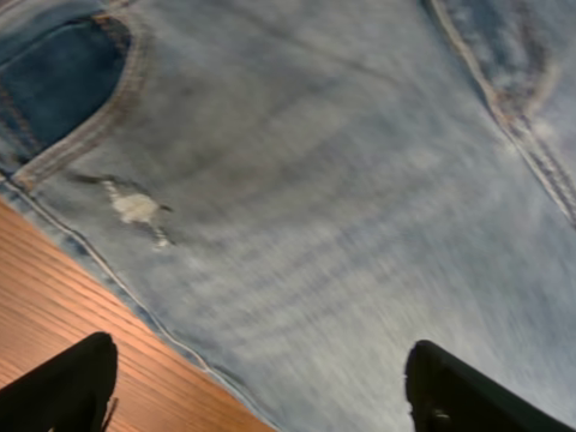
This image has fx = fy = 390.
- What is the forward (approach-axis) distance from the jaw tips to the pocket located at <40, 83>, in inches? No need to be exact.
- 4 inches.
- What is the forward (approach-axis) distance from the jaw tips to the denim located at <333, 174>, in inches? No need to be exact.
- 4 inches.
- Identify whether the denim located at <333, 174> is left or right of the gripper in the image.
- Right.
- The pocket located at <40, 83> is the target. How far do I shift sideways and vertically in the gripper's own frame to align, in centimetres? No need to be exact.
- It's 10 centimetres to the left and 5 centimetres up.
